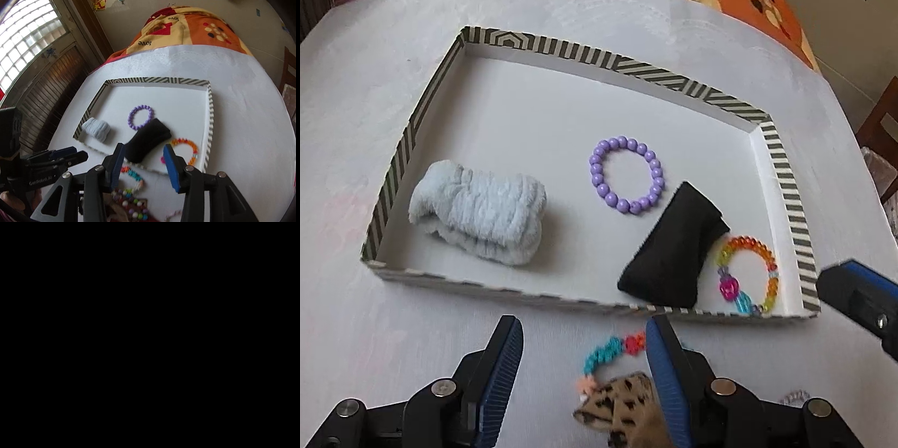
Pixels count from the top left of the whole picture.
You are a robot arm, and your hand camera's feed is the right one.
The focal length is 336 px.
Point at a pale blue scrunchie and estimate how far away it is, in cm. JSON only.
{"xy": [479, 212], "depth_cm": 17.9}
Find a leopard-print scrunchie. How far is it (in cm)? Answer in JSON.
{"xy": [629, 412], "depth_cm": 14.3}
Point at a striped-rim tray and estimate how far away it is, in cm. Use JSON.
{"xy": [629, 71], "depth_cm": 29.3}
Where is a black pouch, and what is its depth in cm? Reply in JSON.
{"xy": [673, 248], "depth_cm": 20.7}
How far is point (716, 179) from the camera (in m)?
0.295
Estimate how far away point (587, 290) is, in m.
0.218
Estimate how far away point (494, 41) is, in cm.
26.4
